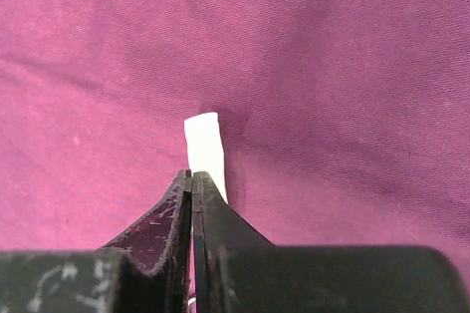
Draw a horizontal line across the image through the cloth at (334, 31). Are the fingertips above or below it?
The fingertips appear below the cloth at (334, 31) in the image.
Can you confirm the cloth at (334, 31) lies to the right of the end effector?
Yes.
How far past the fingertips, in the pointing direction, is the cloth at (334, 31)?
Counting only the direction the gripper points, the cloth at (334, 31) is ahead of the jaw tips by 2.9 cm.
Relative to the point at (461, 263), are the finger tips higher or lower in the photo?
In the photo, the finger tips appear higher than the point at (461, 263).
